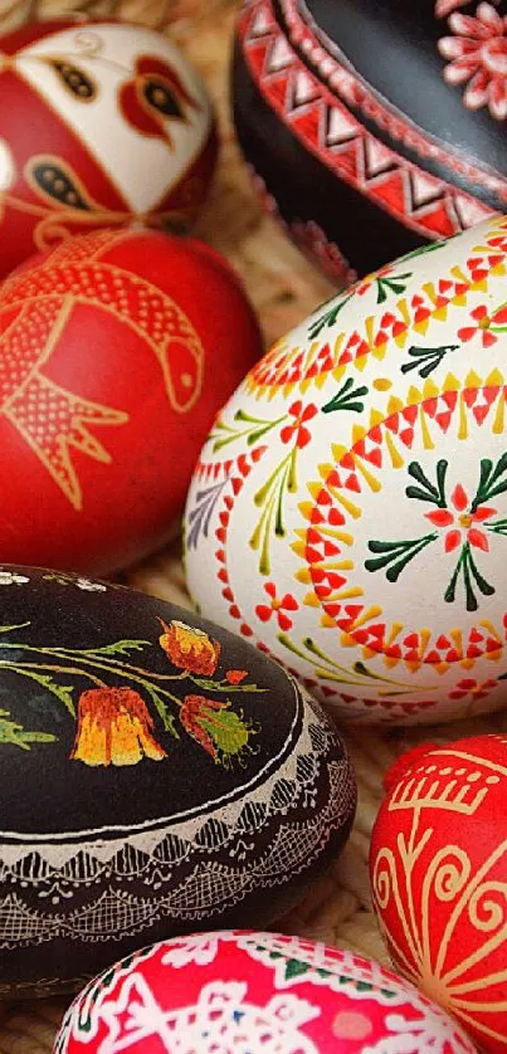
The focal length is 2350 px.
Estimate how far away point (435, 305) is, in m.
0.329
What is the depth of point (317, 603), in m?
0.341
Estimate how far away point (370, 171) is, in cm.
37.4
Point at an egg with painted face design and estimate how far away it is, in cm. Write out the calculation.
Location: (254, 1003)
Edge pixels: (77, 999), (466, 1037)
Size in pixels = sqrt((466 - 77)^2 + (1037 - 999)^2) = 391 px
True size: about 4.8 cm
Distance from the camera = focal length * true size / size in pixels = 2350 * 4.8 / 391 = 28.8 cm
